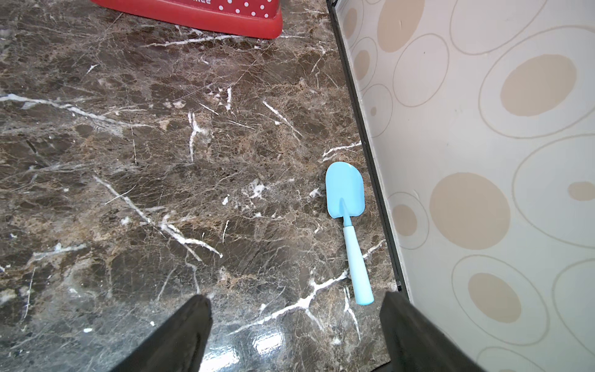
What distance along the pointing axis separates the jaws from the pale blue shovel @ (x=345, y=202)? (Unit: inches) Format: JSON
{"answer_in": 8.8}

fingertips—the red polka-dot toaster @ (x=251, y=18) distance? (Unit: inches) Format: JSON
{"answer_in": 15.3}

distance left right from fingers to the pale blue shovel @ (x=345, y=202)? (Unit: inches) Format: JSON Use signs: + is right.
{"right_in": 3.0}

